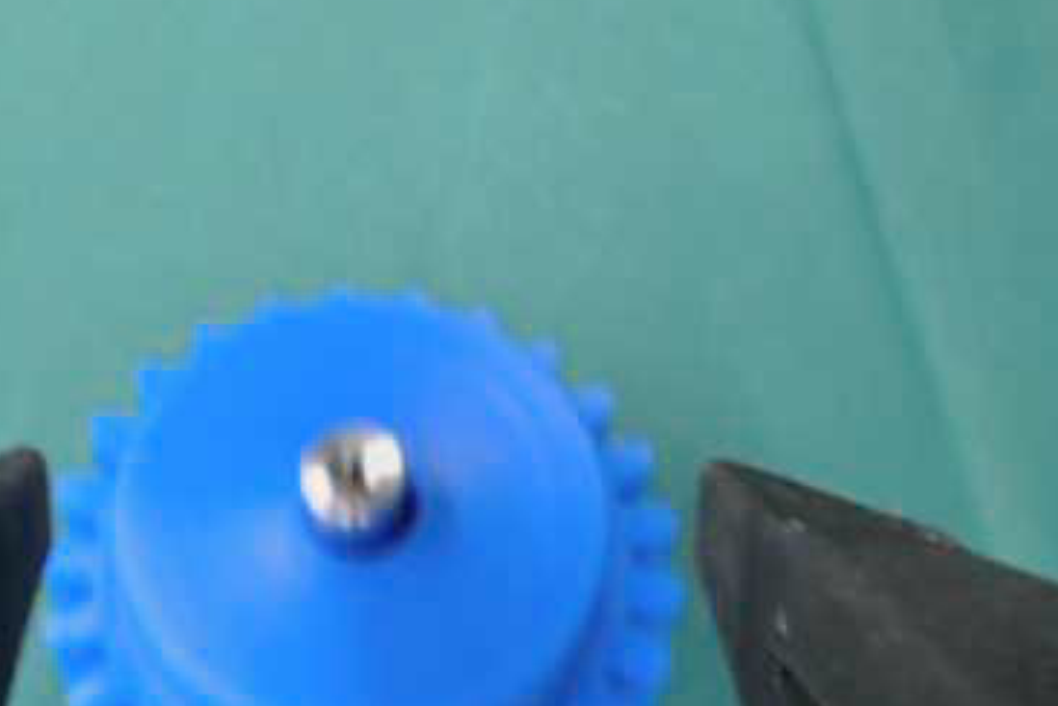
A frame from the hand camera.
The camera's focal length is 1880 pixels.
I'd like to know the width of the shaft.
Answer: Approximately 13 mm.
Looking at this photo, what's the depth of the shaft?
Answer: Approximately 216 mm.
